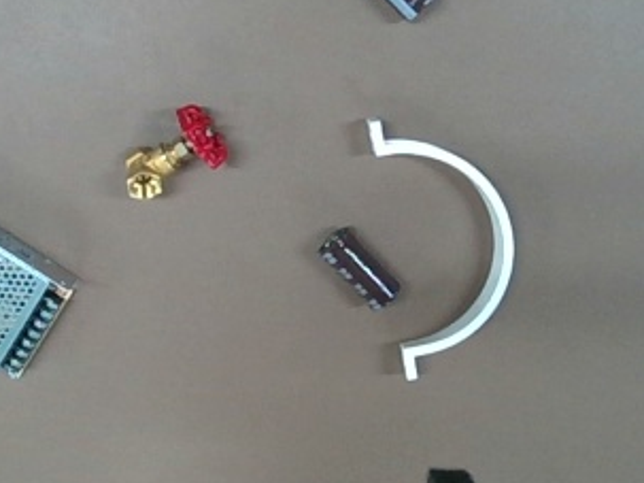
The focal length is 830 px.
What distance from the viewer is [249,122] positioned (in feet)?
2.02

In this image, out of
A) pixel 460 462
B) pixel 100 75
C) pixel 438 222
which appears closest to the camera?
pixel 100 75

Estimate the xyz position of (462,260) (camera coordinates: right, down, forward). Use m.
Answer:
(0.105, 0.014, 0.647)

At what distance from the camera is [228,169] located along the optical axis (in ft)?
2.04

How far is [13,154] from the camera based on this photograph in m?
0.61

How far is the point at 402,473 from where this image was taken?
0.68 metres

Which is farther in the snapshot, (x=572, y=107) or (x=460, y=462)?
(x=460, y=462)

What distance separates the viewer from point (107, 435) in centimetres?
65.8

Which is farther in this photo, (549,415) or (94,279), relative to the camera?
(549,415)

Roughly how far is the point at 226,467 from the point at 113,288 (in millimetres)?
172

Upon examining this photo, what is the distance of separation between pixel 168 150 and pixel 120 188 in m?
0.06

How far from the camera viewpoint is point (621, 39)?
620 mm

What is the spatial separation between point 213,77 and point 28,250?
193 millimetres

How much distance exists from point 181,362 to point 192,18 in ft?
0.88

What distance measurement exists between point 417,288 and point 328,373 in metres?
0.10

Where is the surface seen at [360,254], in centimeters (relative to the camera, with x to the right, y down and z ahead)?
(2.7, 0.9, 61.8)

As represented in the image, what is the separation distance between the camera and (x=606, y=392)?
2.219 feet

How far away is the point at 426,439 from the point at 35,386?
0.32 m

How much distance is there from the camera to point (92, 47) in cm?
59.5

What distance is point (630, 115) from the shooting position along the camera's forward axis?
632 millimetres

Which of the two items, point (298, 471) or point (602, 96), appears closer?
point (602, 96)

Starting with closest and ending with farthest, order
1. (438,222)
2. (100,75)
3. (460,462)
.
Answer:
(100,75) < (438,222) < (460,462)

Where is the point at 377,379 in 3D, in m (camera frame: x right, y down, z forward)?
(0.041, 0.108, 0.662)
